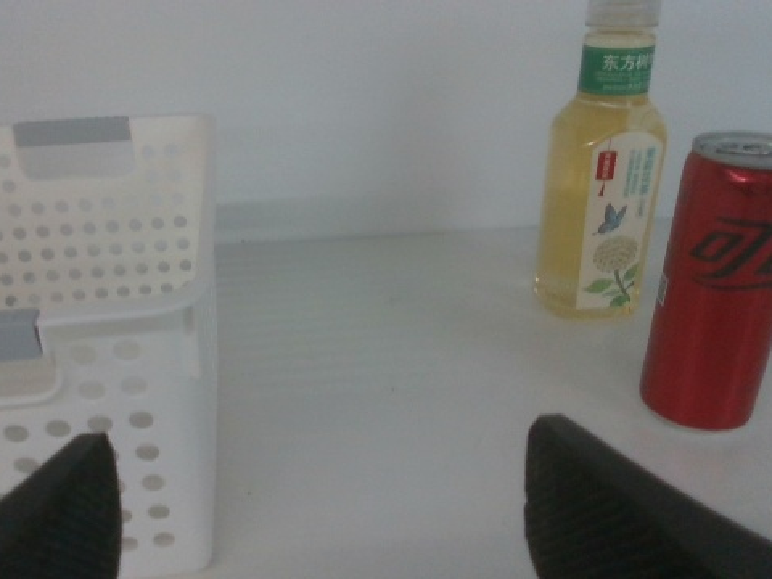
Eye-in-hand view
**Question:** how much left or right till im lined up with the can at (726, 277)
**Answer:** right by 7.5 in

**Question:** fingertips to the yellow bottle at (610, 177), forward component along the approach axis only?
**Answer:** 13.2 in

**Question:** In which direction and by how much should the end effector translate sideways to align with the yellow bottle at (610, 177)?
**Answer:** right by 7.1 in

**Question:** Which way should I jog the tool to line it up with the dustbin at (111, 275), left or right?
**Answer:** left

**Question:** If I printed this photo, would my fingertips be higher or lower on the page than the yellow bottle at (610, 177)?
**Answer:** lower

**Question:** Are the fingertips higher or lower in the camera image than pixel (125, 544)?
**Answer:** higher

